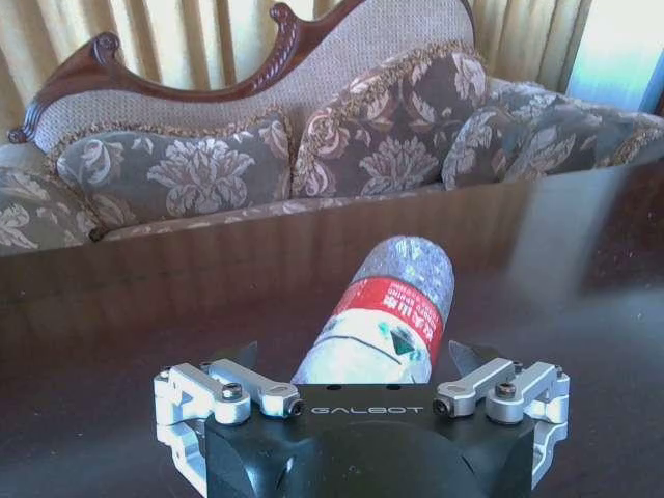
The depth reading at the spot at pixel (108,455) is 0.21 metres.
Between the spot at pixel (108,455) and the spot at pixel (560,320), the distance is 0.30 metres.
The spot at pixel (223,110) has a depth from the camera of 1.39 metres.
